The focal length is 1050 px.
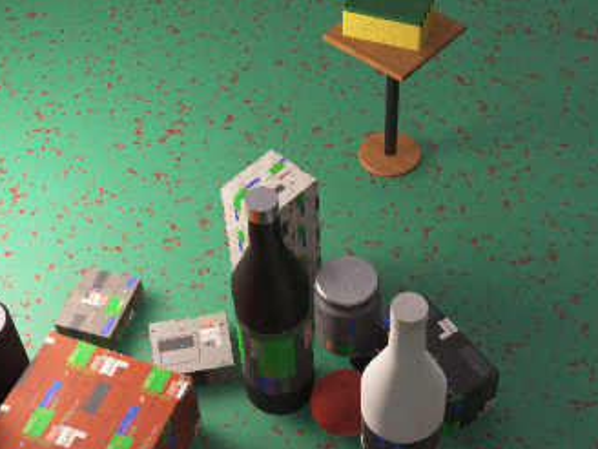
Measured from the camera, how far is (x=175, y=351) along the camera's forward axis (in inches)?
45.19

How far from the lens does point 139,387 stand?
3.428 feet

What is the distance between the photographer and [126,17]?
5.227ft

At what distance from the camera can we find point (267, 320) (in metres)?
0.99

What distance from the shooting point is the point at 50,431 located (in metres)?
1.01

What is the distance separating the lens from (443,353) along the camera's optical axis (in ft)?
3.55

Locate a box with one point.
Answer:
(195, 347)

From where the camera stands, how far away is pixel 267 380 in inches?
42.25

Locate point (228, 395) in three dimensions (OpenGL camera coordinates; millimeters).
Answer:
(-77, -187, -1141)

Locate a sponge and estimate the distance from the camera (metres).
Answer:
[389,13], 1.177 metres

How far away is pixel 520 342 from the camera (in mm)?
1172

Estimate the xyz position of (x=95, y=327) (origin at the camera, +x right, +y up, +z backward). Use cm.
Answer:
(-22.9, -11.6, -117.5)

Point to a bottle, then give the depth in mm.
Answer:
(272,313), 984 mm
